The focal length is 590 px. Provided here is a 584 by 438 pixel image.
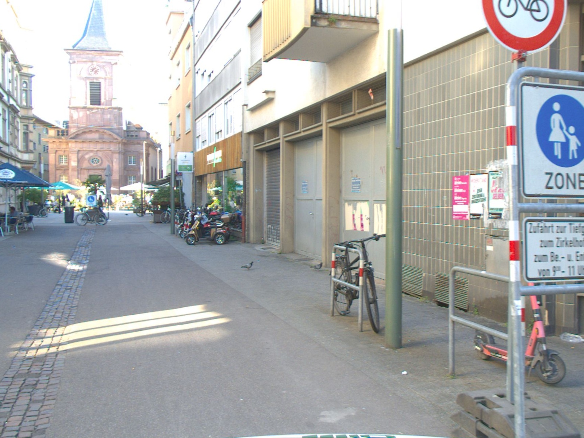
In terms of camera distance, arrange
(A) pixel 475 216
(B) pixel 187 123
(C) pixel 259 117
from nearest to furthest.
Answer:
(A) pixel 475 216 < (C) pixel 259 117 < (B) pixel 187 123

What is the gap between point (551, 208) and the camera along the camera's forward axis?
6.62m

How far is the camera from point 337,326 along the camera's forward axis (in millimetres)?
7339

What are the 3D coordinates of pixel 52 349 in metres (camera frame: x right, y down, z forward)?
(-2.61, 1.36, 6.55)

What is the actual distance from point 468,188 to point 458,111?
108cm

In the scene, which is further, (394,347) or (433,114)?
(433,114)

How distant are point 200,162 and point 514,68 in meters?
24.7

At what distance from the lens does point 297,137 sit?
15860 mm

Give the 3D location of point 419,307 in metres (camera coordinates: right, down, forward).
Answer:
(1.90, 1.25, 8.70)

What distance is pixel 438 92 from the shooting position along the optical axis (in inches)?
349

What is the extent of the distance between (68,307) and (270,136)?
10405mm

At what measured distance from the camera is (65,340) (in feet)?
23.1

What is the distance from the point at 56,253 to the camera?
60.3ft

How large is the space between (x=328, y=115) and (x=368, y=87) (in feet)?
6.98

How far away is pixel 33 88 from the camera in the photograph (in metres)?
54.1

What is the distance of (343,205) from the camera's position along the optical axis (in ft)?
44.8

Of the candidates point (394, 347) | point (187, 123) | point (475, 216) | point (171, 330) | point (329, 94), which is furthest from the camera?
point (187, 123)

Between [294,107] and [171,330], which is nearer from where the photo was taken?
[171,330]

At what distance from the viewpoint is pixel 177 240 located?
22873 millimetres

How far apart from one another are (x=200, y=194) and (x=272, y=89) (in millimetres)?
15863

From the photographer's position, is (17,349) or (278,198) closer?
(17,349)

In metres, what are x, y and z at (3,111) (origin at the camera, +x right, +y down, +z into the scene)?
(-20.91, -7.44, 43.76)

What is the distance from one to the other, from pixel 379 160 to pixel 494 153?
434 centimetres
